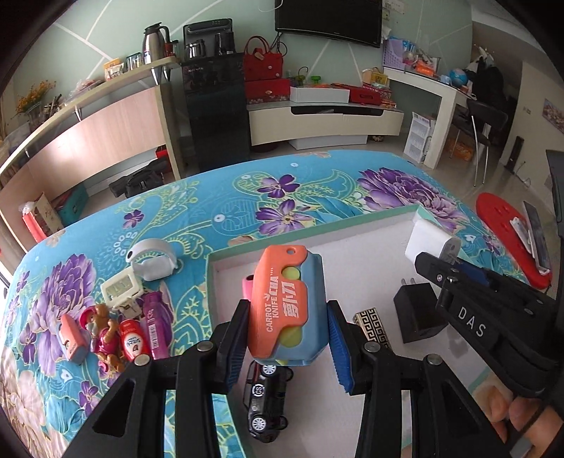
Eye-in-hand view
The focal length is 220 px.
(1) How far is the spot at (269, 399) from where the picture was taken?
Solution: 0.12 metres, roughly.
(2) How far is the spot at (283, 179) from where the picture was taken?
Solution: 0.35 metres, roughly.
(3) How far is the spot at (402, 126) from where the picture was taken?
Solution: 1.60 metres, roughly.
(4) How far is the spot at (345, 216) from where the picture was taken?
Solution: 0.29 metres, roughly.
(5) How far is the spot at (297, 77) from where the picture was taken?
Solution: 1.21 metres, roughly.
